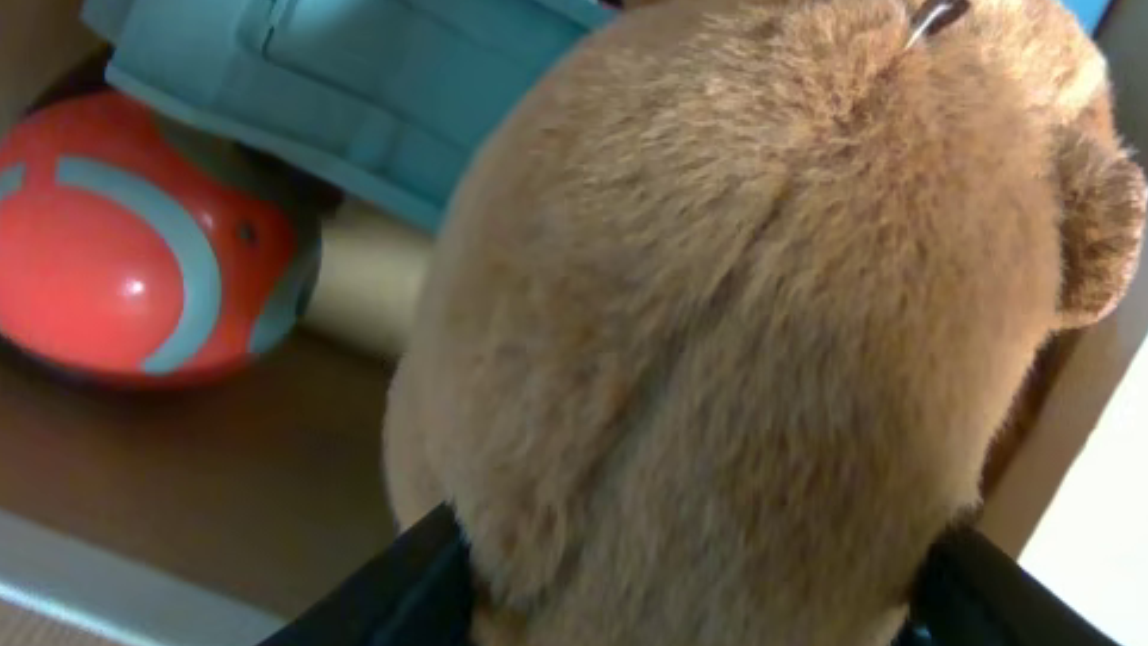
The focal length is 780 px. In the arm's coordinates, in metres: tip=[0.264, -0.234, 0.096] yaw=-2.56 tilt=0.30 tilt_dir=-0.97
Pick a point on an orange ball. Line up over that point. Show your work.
Orange ball: pixel (136, 244)
Where the gripper would land: (677, 523)
Gap right in the picture ≈ -0.091 m
Gap up in the picture ≈ 0.029 m
Picture right, in the arm's axes = (cos(yaw), sin(yaw)) = (cos(-2.56), sin(-2.56)) = (-0.836, -0.549)
Picture up, in the arm's axes = (-sin(yaw), cos(yaw)) = (0.549, -0.836)
Move = gap right · picture right + gap up · picture up = -0.091 · (-0.836, -0.549) + 0.029 · (0.549, -0.836) = (0.092, 0.026) m
Target = tip + move = (0.264, -0.234) + (0.092, 0.026) = (0.356, -0.208) m
Distance to move = √(0.092² + 0.026²) = 0.096 m
Lined up before moving (within 0.02 m)? 0.096 ≥ 0.02, so no
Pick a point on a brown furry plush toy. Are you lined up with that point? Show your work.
Brown furry plush toy: pixel (799, 210)
Where the gripper would land: (677, 523)
Gap right in the picture ≈ 0.012 m
Gap up in the picture ≈ 0.040 m
Picture right, in the arm's axes = (cos(yaw), sin(yaw)) = (cos(-2.56), sin(-2.56)) = (-0.836, -0.549)
Picture up, in the arm's axes = (-sin(yaw), cos(yaw)) = (0.549, -0.836)
Move = gap right · picture right + gap up · picture up = 0.012 · (-0.836, -0.549) + 0.040 · (0.549, -0.836) = (0.012, -0.040) m
Target = tip + move = (0.264, -0.234) + (0.012, -0.040) = (0.276, -0.274) m
Distance to move = √(0.012² + (-0.040)²) = 0.042 m
Lined up (within 0.02 m)? 0.042 ≥ 0.02, so no
